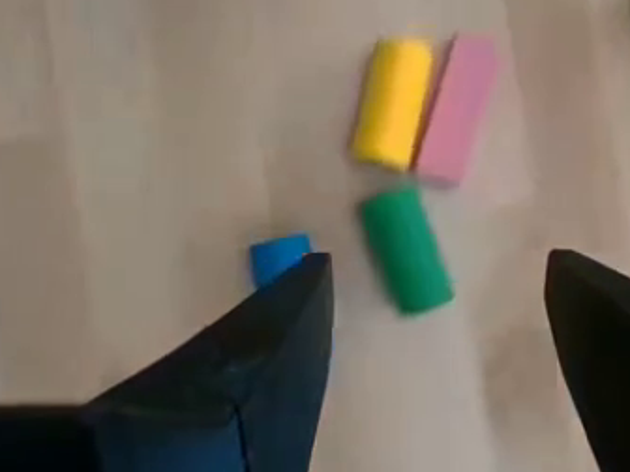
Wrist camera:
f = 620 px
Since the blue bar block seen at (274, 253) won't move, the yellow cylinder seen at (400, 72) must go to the left in the image to meet it.
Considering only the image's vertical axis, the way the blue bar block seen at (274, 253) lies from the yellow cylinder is down.
